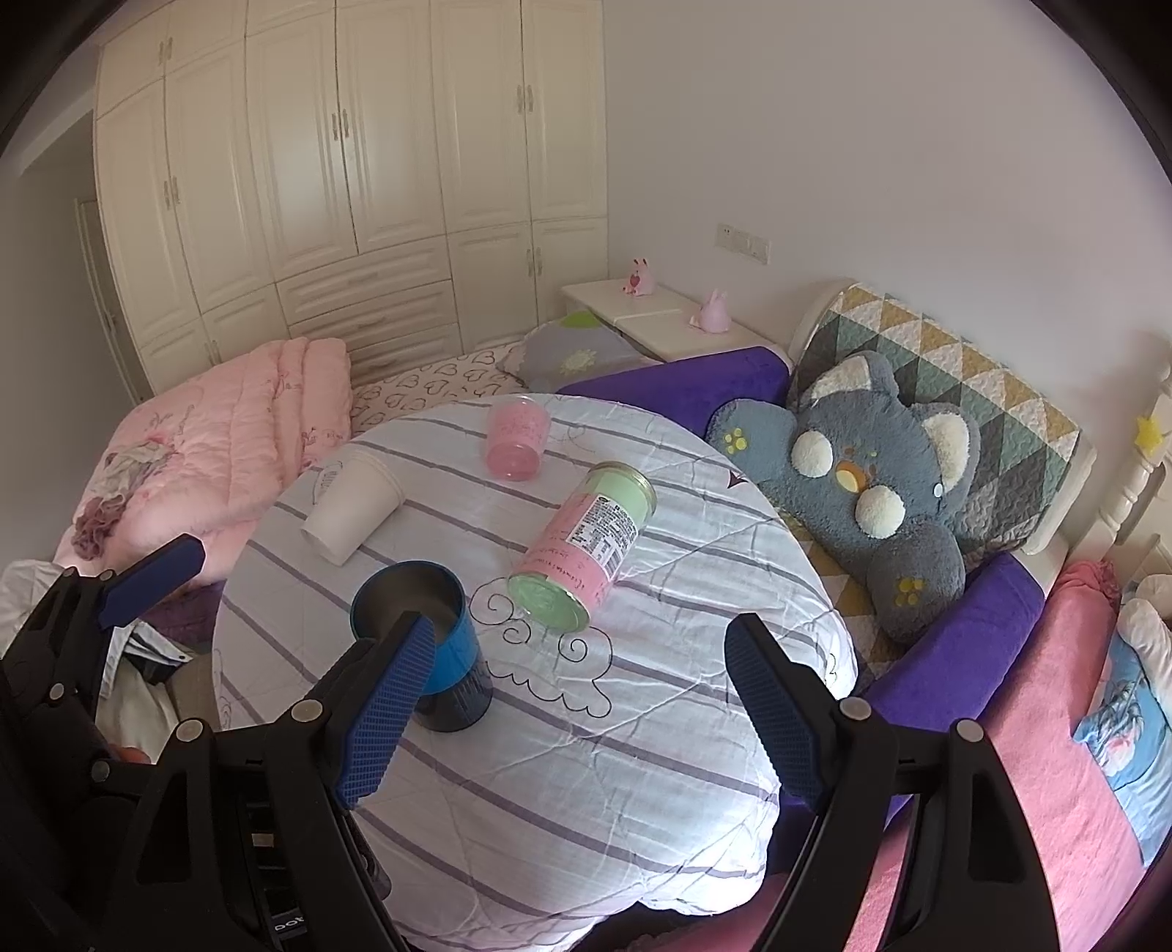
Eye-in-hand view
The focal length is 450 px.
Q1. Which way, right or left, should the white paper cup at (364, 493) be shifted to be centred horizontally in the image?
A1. right

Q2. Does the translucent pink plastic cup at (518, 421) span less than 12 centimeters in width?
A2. yep

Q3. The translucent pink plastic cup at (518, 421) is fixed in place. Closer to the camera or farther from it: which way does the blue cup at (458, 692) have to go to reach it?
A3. farther

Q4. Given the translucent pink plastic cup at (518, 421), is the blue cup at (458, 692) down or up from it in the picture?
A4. down

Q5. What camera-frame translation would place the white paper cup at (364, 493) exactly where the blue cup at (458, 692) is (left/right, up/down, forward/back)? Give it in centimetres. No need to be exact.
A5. right by 12 centimeters; down by 12 centimeters; back by 14 centimeters

